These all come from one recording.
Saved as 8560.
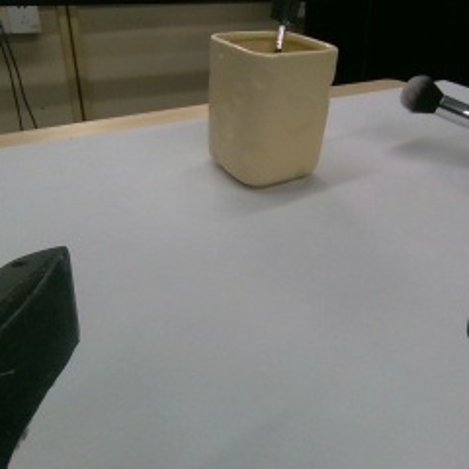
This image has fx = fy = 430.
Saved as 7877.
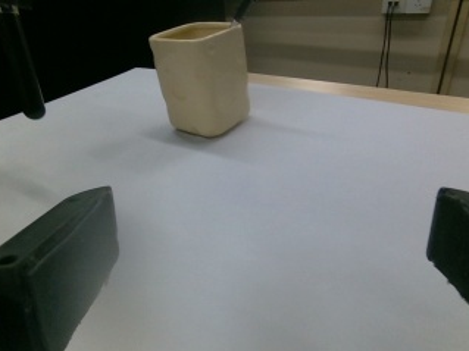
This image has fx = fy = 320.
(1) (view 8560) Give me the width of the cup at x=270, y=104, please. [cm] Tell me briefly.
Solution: Something like 9.5cm.
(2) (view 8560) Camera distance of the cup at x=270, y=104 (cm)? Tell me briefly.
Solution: Somewhere near 31.1cm.
